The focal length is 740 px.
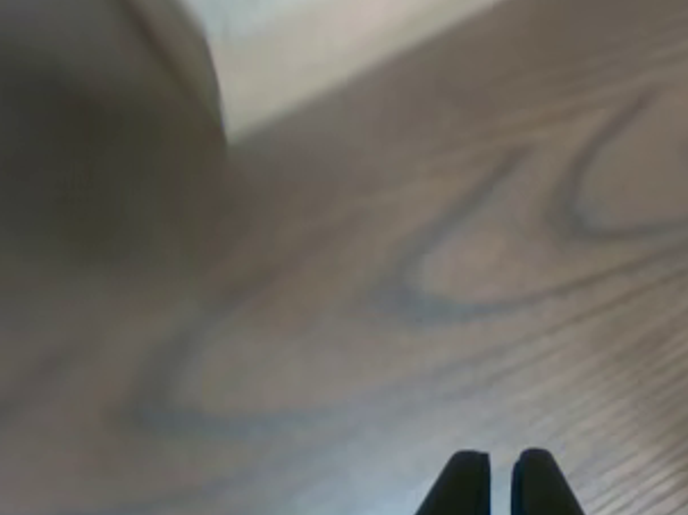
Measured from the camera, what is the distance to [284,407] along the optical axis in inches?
12.97

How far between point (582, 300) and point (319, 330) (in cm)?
12.7

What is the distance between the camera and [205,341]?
333mm

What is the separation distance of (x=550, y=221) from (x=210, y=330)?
0.166 metres

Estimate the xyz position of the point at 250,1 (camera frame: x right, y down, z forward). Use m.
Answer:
(-0.030, -0.085, 0.252)

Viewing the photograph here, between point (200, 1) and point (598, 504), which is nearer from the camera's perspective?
point (200, 1)

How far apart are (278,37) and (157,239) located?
0.117m

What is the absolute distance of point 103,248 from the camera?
33.8cm

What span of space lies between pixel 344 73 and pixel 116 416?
17.6 centimetres

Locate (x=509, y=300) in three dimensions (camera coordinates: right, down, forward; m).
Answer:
(0.079, 0.021, 0.346)

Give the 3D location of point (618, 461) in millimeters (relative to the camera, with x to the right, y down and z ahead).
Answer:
(129, 97, 334)

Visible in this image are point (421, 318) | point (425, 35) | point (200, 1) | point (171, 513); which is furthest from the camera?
point (425, 35)

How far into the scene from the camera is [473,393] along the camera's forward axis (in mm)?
336

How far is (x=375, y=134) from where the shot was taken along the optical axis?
0.359m

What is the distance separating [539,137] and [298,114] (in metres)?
0.120

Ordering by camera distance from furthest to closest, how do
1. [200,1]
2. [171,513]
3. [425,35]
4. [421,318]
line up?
[425,35] → [421,318] → [171,513] → [200,1]

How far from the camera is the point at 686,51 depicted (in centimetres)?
38.5

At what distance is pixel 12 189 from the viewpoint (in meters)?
0.341

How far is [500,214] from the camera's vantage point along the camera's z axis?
0.355m

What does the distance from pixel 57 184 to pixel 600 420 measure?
0.264 m

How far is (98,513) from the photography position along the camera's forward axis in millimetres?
316

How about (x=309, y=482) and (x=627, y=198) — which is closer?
(x=309, y=482)

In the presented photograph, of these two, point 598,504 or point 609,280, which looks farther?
point 609,280
